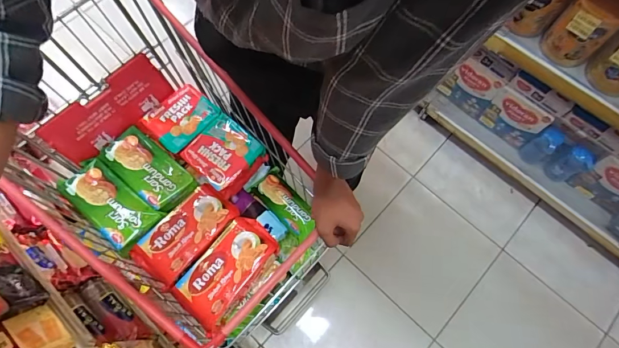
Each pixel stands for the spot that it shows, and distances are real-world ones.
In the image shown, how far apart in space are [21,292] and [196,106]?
1.506ft

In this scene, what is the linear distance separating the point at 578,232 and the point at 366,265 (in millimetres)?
782

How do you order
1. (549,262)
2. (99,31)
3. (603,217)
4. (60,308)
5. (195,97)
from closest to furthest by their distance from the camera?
(60,308) → (99,31) → (195,97) → (603,217) → (549,262)

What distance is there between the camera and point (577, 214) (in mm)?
1308

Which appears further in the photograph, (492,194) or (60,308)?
(492,194)

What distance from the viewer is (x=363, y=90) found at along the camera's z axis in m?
0.325

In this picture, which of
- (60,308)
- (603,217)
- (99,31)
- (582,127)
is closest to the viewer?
(60,308)

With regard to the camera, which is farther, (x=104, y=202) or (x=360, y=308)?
(x=360, y=308)

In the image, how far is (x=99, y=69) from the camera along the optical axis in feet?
2.418

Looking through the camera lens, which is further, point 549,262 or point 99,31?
point 549,262

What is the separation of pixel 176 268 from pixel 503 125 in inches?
44.96

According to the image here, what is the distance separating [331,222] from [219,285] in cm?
25.6

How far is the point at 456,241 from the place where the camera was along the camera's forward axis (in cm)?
145.2

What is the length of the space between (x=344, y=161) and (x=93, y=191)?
22.51 inches

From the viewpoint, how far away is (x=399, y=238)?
1448 mm

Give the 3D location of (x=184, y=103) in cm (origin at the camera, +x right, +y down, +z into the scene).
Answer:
(-28.0, -15.7, 84.4)

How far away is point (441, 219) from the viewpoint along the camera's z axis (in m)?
1.475

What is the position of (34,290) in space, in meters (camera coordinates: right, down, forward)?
(-0.413, 0.174, 0.574)

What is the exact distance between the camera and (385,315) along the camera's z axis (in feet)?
4.341

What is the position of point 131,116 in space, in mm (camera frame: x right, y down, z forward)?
(-388, -126, 826)

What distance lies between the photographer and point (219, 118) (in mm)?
813

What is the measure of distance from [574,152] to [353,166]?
1.097m

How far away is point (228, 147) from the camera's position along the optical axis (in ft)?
2.564
